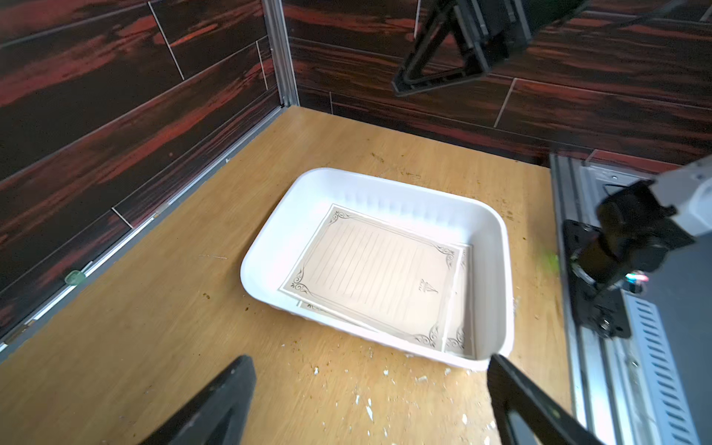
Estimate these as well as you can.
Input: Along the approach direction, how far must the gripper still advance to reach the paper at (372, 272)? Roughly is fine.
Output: 261 mm
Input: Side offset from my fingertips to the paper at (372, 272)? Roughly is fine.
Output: Right: 13 mm
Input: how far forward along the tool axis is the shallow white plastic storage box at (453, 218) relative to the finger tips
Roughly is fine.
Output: 324 mm
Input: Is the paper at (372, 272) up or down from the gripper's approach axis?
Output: Down
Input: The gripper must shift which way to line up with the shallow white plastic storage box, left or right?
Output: Right
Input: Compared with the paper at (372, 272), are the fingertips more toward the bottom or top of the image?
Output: Bottom
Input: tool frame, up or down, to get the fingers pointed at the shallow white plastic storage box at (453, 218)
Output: Down
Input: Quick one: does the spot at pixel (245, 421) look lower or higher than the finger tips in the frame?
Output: Lower
